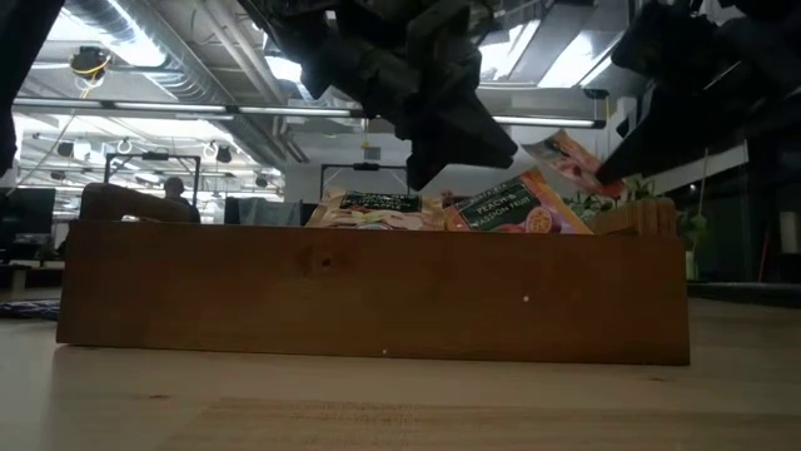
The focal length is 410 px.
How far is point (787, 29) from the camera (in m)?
0.29
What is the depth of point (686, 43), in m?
0.31
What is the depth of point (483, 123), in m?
0.33
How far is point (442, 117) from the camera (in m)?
0.32
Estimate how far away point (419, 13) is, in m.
0.29
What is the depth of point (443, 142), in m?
0.36
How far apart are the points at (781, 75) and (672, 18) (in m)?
0.09
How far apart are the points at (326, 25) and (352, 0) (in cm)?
3.6
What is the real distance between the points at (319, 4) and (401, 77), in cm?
10.3
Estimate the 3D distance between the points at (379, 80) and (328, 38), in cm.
7.3
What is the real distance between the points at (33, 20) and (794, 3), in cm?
64.5
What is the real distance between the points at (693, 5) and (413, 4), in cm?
22.5
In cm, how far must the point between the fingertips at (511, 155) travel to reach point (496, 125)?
2.8
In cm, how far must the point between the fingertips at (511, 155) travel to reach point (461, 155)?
4.2
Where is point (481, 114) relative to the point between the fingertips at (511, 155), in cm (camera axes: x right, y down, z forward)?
-2.5, -3.4, -0.2
